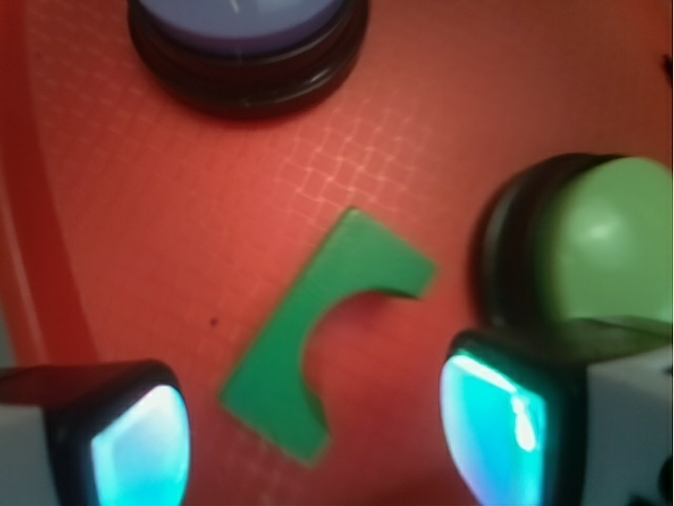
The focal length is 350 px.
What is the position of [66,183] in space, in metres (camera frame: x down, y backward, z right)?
(-0.027, -0.123, -0.094)

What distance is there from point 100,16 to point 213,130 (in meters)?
0.07

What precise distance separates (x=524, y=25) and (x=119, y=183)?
0.18 m

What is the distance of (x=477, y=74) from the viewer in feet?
0.45

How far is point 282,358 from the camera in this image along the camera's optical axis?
9.4 centimetres

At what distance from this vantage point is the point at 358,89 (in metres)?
0.13

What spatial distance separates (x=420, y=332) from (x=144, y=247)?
0.342ft

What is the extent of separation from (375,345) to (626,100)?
0.16 metres

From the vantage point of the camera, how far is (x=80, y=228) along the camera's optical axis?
12.2 centimetres

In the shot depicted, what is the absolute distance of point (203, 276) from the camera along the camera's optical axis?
0.12 metres

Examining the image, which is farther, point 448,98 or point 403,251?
point 448,98

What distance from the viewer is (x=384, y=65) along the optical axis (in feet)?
0.45

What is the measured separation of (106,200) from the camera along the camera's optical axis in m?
0.12

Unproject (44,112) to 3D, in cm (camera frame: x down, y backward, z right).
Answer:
(-5.6, -12.5, -10.7)

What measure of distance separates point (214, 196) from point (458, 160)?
0.09 metres

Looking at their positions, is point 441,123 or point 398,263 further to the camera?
point 441,123

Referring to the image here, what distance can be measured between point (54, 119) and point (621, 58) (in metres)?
0.25

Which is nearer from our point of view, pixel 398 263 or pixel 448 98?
pixel 398 263

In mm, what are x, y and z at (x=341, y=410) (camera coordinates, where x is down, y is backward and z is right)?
(54, -122, 8)

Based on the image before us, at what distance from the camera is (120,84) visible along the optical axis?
12.8 cm

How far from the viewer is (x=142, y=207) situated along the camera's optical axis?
0.12 m
